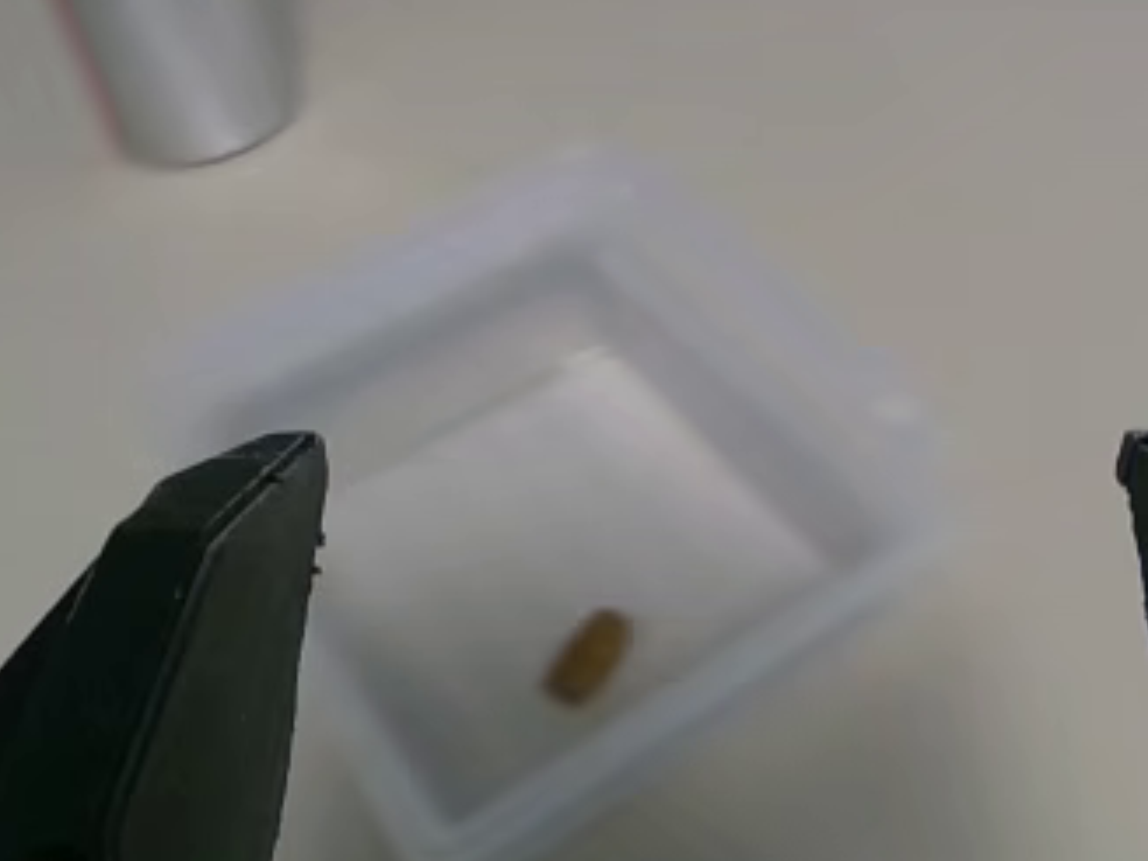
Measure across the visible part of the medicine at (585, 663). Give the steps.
True size ≈ 1.9 cm
Opposite edges: (561, 700), (619, 613)
Apparent size = √((619 - 561)² + (700 - 613)²) = 105 px
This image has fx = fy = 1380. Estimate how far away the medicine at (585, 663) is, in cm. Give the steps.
Depth = focal length · true size / apparent size = 1380 · 1.9 / 105 = 25.0 cm
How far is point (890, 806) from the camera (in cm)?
21.6
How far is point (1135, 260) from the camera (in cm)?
29.7
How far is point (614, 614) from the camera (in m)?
0.250
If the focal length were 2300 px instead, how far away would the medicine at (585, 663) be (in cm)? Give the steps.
Depth = focal length · true size / apparent size = 2300 · 1.9 / 105 = 41.6 cm
